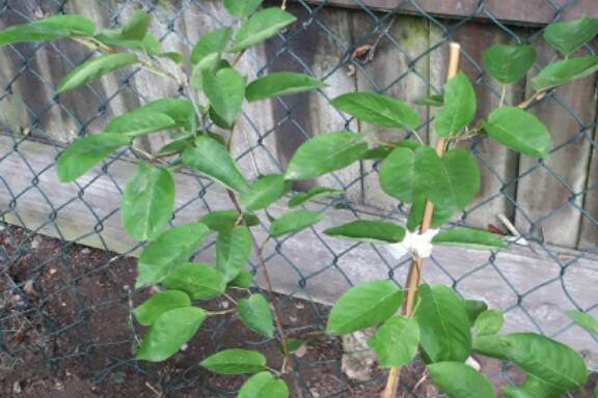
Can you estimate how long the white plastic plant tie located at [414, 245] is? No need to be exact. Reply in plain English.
Estimated 5 cm.
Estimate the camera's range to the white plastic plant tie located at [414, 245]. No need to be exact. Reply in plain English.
123 cm.
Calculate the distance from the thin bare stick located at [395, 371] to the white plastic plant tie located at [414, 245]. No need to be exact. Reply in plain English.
Somewhere around 19 cm.
